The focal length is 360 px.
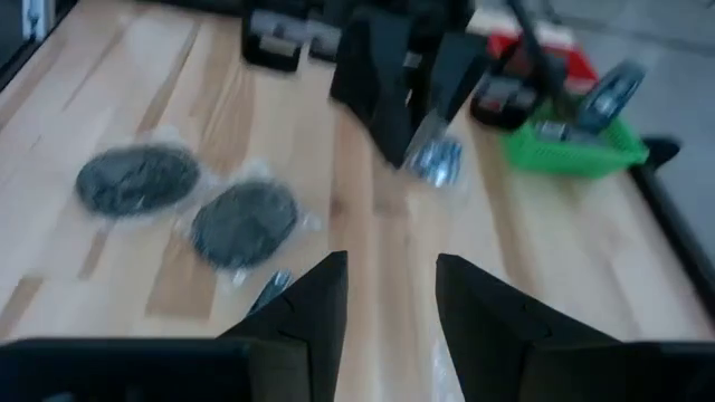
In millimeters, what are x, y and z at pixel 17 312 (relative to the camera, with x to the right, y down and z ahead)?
(-236, 76, 249)

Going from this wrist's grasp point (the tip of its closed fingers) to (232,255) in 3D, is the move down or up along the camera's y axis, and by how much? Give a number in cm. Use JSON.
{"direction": "down", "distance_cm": 2.5}

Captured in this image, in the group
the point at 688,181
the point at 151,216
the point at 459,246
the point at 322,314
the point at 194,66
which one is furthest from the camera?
the point at 688,181

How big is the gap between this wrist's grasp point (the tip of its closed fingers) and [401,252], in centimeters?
23.7

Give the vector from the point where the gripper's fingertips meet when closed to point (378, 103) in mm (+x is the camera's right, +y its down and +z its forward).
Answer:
(-1, -67, 69)

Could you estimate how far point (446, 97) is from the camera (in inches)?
7.04

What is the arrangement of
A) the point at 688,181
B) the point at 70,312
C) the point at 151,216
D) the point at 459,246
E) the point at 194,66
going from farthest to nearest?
1. the point at 688,181
2. the point at 194,66
3. the point at 459,246
4. the point at 151,216
5. the point at 70,312

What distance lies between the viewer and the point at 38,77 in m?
0.364

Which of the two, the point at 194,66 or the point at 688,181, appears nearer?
the point at 194,66

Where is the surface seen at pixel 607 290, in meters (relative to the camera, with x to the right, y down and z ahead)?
(0.254, 0.090, 0.368)

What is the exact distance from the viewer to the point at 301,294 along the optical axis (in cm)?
7.5

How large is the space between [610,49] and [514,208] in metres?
3.177

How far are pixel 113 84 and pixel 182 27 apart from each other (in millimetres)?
131

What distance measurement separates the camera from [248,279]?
0.974 feet

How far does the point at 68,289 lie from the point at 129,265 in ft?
0.132

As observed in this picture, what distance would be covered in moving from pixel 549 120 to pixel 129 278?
499 mm

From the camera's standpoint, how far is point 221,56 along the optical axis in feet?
1.459

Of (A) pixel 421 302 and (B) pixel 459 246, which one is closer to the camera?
(A) pixel 421 302

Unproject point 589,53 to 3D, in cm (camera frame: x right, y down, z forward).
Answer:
(170.8, -110.7, 266.3)

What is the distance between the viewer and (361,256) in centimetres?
33.2

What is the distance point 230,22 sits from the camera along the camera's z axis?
488 millimetres

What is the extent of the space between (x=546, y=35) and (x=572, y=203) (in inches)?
15.48

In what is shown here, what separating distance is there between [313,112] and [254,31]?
0.745 feet

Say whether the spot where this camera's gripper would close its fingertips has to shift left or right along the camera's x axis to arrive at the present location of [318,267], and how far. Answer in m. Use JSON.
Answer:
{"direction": "left", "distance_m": 0.021}

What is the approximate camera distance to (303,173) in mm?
370

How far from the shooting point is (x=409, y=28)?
178 millimetres

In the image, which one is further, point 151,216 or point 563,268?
point 563,268
